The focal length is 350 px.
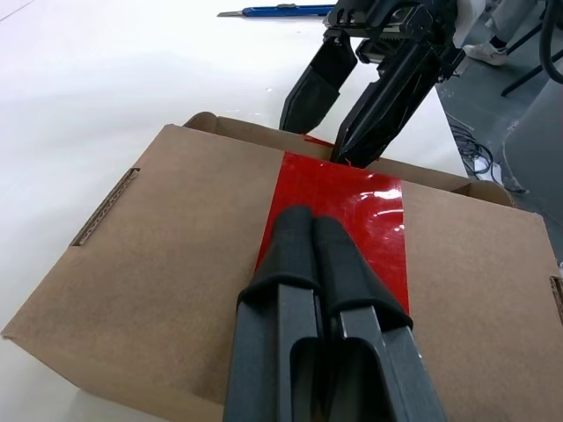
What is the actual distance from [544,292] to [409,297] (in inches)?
1.87

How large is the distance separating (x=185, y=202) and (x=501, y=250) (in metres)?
0.11

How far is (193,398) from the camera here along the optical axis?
84 mm

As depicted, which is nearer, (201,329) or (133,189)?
(201,329)

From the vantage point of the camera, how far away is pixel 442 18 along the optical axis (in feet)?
0.49

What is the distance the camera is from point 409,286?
0.350 feet

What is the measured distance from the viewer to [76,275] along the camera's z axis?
10.0cm

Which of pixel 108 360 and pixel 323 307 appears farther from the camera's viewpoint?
pixel 108 360

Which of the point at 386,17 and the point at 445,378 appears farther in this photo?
the point at 386,17

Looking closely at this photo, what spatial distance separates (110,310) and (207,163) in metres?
0.06

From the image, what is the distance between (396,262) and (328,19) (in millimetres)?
151

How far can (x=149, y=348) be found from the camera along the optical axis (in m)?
0.09

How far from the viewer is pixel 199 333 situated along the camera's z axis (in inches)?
3.63

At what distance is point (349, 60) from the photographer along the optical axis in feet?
0.67

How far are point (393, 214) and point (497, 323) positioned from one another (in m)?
0.05

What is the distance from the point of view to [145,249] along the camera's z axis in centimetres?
10.8

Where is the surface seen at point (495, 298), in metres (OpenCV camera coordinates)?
(0.067, 0.027, 0.108)

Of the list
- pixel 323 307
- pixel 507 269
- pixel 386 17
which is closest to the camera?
pixel 323 307

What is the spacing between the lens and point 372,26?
0.522ft

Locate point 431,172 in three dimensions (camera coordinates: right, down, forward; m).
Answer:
(0.084, -0.022, 0.192)

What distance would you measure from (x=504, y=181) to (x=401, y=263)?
4.783 ft

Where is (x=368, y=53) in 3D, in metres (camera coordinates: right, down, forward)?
(0.047, -0.087, 0.187)

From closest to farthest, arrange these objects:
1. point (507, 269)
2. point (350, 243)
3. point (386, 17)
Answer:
1. point (350, 243)
2. point (507, 269)
3. point (386, 17)
